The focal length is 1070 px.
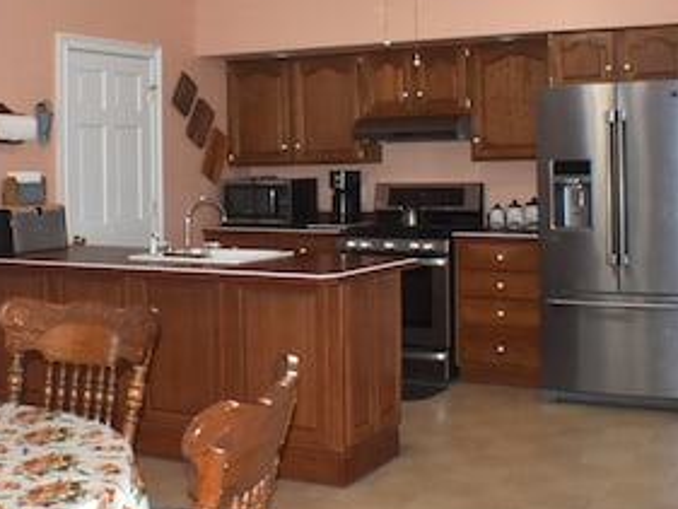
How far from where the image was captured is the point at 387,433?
4800mm

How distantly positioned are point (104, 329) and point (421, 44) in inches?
170

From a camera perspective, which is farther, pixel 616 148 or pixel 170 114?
pixel 170 114

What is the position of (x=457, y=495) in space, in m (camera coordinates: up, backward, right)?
(-0.96, -4.32, 0.47)

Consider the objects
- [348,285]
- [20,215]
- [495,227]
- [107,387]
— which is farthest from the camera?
[495,227]

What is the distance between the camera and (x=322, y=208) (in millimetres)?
7397

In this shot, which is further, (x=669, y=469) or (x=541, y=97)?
(x=541, y=97)

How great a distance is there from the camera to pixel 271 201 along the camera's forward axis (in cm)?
701

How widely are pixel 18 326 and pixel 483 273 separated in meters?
3.88

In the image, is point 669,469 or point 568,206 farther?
point 568,206

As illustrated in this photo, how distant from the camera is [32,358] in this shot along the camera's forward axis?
506 centimetres

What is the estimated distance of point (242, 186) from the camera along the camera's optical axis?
23.1 feet

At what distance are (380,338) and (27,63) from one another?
8.38 feet

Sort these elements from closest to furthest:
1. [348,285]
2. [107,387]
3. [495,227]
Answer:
[107,387] → [348,285] → [495,227]

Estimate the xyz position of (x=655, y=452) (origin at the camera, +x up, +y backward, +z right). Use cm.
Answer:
(-89, -494, 143)

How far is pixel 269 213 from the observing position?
7.03 m

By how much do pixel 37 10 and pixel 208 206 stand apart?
1.88m

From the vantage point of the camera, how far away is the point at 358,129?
683 centimetres

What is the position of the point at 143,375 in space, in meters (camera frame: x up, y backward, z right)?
(-0.30, -2.64, -0.48)

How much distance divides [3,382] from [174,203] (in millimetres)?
1898

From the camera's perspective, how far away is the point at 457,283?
20.9 feet

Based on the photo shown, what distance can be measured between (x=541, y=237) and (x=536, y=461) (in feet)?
4.95

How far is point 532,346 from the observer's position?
20.4 feet
